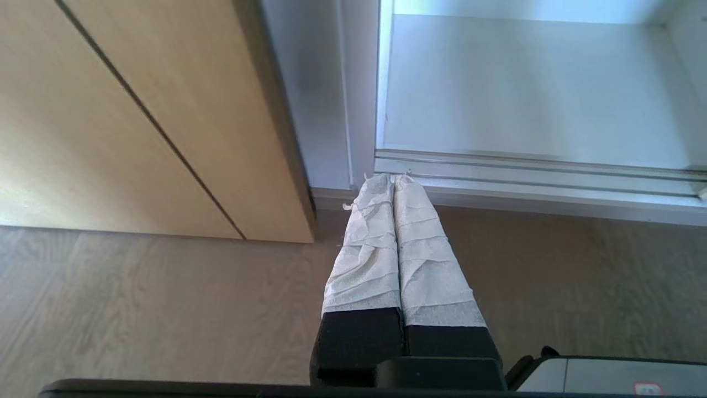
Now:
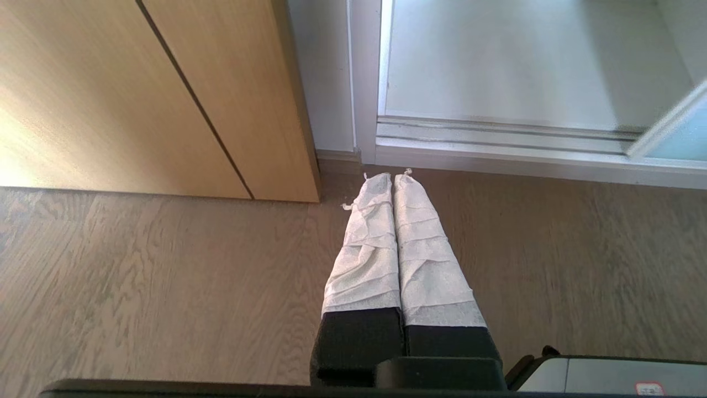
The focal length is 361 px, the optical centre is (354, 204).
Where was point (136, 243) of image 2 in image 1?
[121, 287]
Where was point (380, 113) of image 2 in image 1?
[378, 146]
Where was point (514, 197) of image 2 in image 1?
[519, 236]
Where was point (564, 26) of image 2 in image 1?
[570, 51]
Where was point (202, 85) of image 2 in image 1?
[183, 141]
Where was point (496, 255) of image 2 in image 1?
[501, 301]
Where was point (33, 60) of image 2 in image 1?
out of view
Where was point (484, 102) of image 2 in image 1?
[487, 134]
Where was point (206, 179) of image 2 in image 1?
[194, 222]
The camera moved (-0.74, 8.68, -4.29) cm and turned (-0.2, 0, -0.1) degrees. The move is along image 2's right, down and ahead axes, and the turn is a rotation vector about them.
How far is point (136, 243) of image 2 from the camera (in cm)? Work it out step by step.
In image 1: (121, 287)
Lens distortion: small
Without the rotation = (121, 287) rotated by (0.2, 0, 0.1) degrees = (121, 285)
Parallax in y = 285 - 243 = 42 px
Pixels from centre = 285 - 204 = 81 px
Depth = (focal length * move down - pixels from centre * move ahead) / parallax = (361 * 8.68 - 81 * (-4.29)) / 42 = (3133.48 - (-347.49)) / 42 = 3480.97 / 42 = 82.9 cm
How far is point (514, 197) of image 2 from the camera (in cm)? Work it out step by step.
In image 1: (519, 236)
Lens distortion: small
Without the rotation = (519, 236) rotated by (0.2, 0, 0.1) degrees = (519, 235)
Parallax in y = 235 - 197 = 38 px
Pixels from centre = 235 - 204 = 31 px
Depth = (focal length * move down - pixels from centre * move ahead) / parallax = (361 * 8.68 - 31 * (-4.29)) / 38 = (3133.48 - (-132.99)) / 38 = 3266.47 / 38 = 86.0 cm
